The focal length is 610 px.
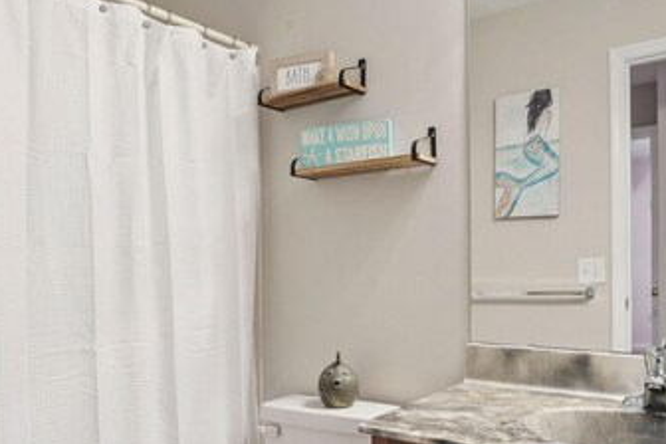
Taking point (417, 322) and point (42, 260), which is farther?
point (417, 322)

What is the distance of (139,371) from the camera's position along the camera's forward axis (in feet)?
5.63

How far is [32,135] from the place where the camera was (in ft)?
5.13

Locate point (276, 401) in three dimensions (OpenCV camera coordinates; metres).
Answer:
(-0.19, 0.59, 1.94)

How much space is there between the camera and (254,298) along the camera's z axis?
7.14 ft

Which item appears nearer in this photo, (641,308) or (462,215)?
(641,308)

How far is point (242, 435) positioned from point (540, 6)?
1595mm

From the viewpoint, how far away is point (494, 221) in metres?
1.72

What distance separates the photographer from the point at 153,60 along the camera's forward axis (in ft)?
6.21

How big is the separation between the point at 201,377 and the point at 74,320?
475 millimetres

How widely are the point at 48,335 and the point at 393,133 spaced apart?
1.14 m

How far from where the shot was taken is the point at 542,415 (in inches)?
51.6

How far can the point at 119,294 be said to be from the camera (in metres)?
1.70

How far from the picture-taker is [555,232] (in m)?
1.64

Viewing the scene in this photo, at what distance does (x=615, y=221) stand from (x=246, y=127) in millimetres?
1215

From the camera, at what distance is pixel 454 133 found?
181cm

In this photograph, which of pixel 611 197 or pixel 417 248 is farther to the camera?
pixel 417 248

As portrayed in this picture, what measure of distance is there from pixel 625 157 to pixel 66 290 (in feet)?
4.81

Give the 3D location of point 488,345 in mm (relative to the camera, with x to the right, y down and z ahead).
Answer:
(430, 349, 1689)

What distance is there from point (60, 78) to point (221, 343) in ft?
3.02

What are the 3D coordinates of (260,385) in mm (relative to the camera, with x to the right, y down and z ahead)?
(-266, 601, 2168)
